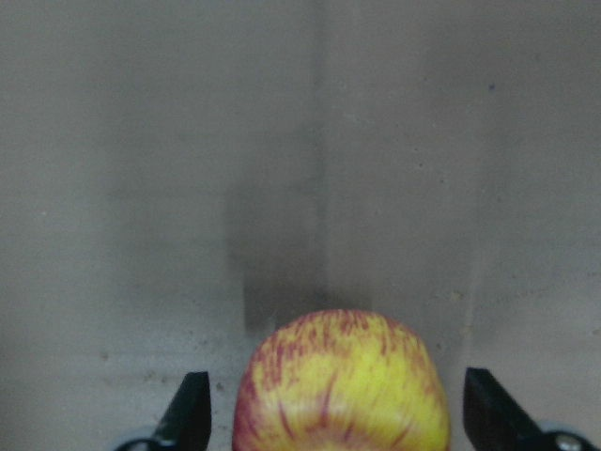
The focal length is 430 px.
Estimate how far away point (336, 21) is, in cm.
15.0
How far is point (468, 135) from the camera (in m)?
0.154
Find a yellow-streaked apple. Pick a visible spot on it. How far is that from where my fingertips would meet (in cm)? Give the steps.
Where the fingertips would meet: pixel (335, 385), depth: about 16.0 cm
Yellow-streaked apple: pixel (341, 380), depth: about 10.5 cm
Ahead = object depth - fingertip depth = 10.5 - 16.0 = -5.5 cm
Right of the fingertips: about -0.2 cm
Down from the fingertips: about -2.2 cm
Total distance = sqrt(ahead^2 + right^2 + down^2) = sqrt((-5.5)^2 + (-0.2)^2 + (-2.2)^2) = 5.9 cm
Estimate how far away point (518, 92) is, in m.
0.152
